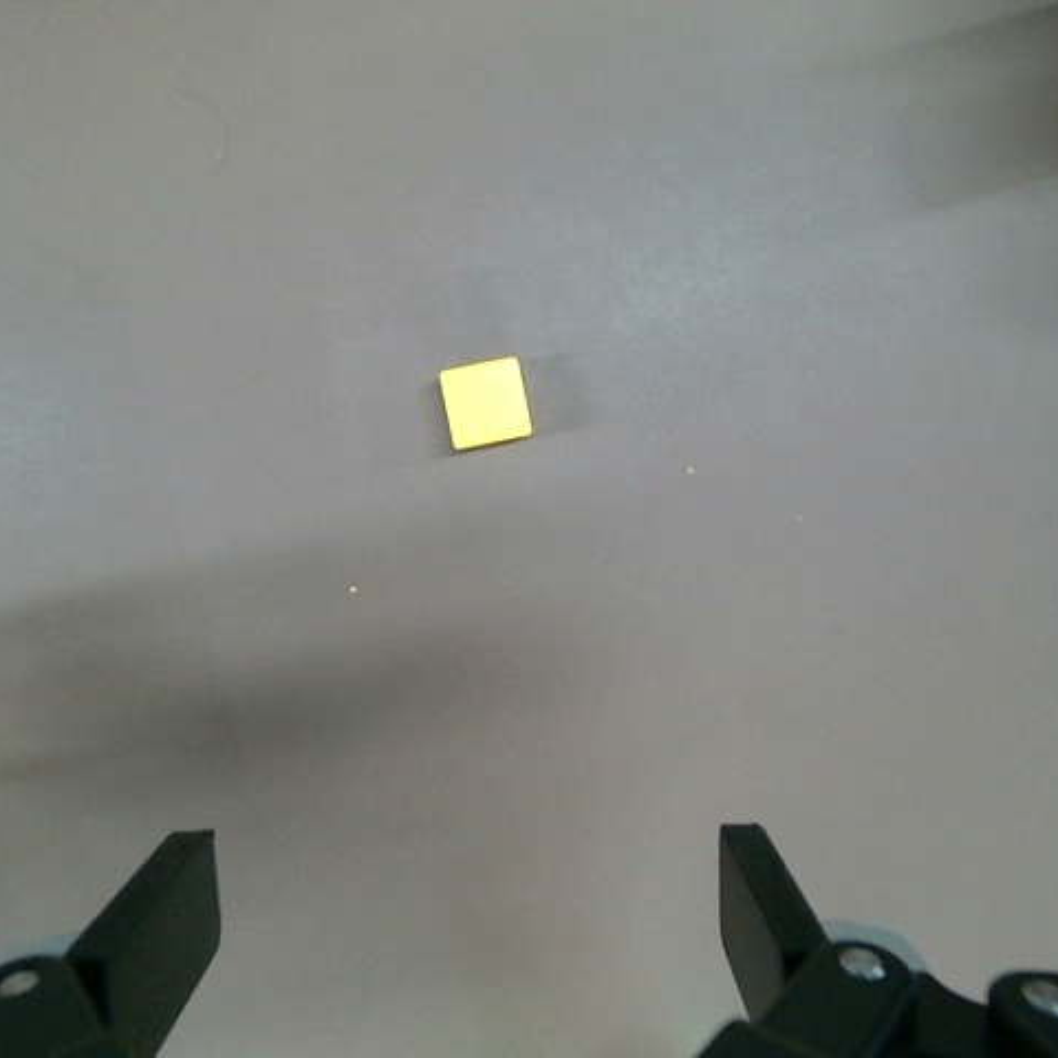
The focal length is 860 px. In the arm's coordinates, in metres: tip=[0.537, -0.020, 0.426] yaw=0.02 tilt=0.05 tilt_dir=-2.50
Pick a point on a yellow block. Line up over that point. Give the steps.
Yellow block: pixel (483, 395)
Spot straight below the gripper: (529, 529)
Error right in the picture: about -0.026 m
Error up in the picture: about 0.091 m
Picture right, in the arm's axes = (cos(yaw), sin(yaw)) = (cos(0.02), sin(0.02)) = (1.000, 0.020)
Picture up, in the arm's axes = (-sin(yaw), cos(yaw)) = (-0.020, 1.000)
Move = error right * picture right + error up * picture up = -0.026 * (1.000, 0.020) + 0.091 * (-0.020, 1.000) = (-0.028, 0.090) m
Target = tip + move = (0.537, -0.020) + (-0.028, 0.090) = (0.509, 0.070) m
Distance to move = sqrt((-0.028)^2 + 0.090^2) = 0.094 m
Lined up before the move (within 0.02 m)? 0.094 >= 0.02, so no
